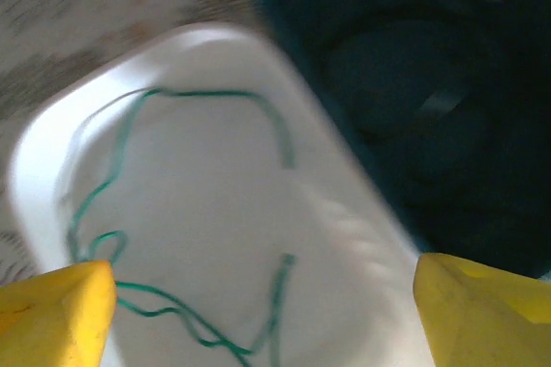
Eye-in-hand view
To bring the tool in line with the white tray at x=209, y=208, nudge it left.
In the gripper's forward direction, the gap from the tips to the white tray at x=209, y=208 measures 13.6cm.
